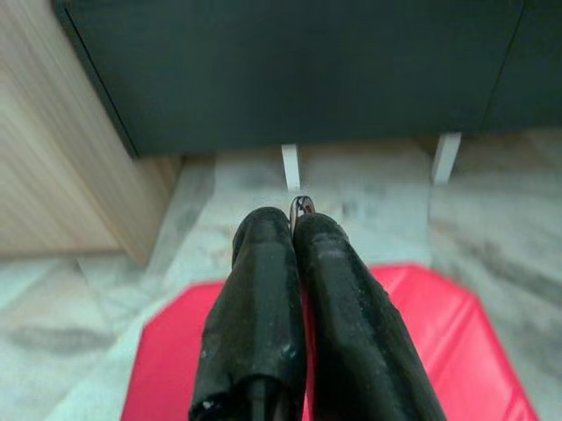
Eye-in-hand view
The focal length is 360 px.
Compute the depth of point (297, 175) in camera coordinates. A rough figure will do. 961 mm.
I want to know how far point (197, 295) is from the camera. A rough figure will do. 292 mm.
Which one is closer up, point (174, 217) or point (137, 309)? Point (137, 309).
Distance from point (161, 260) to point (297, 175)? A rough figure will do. 415 mm.
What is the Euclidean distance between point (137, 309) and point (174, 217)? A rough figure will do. 277 mm.
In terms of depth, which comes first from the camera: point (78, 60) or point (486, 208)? Point (78, 60).
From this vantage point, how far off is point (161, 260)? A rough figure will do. 888 mm.
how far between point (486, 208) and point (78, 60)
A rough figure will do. 956 mm.
